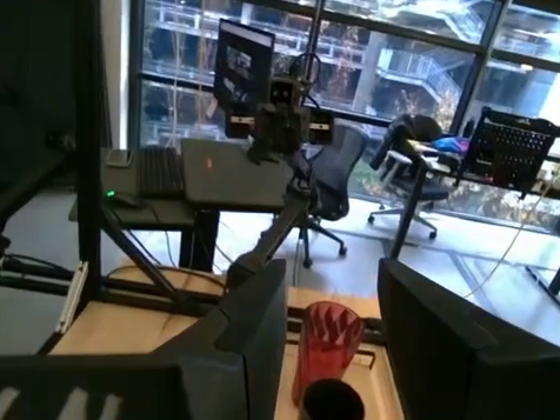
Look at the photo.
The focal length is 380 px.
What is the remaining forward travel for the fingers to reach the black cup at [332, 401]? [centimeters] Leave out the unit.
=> 26.8
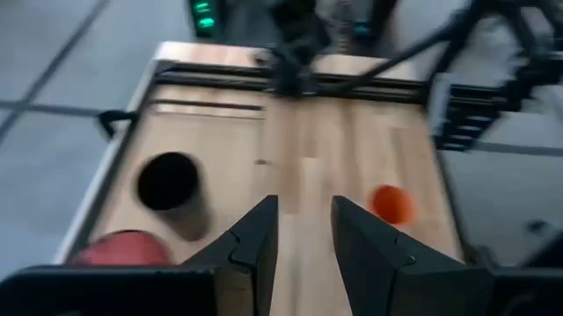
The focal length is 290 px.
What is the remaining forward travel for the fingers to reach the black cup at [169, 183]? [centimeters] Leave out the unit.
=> 22.1
